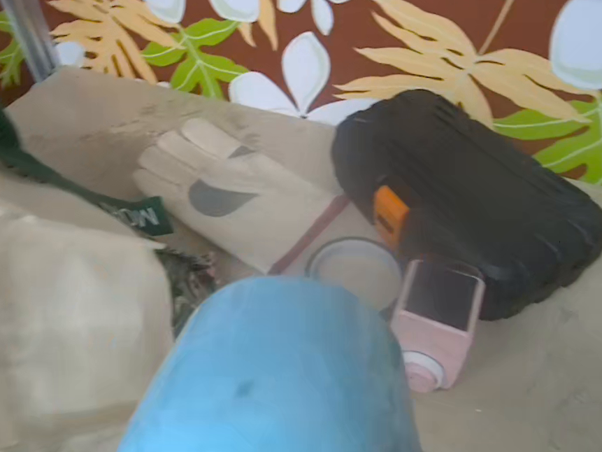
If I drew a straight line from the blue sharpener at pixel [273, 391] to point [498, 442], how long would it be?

Approximately 345 mm.

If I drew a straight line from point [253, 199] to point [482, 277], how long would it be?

Approximately 246 mm.

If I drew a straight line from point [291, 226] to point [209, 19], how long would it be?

Approximately 304 mm.

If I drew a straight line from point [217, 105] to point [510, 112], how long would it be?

Approximately 368 mm.

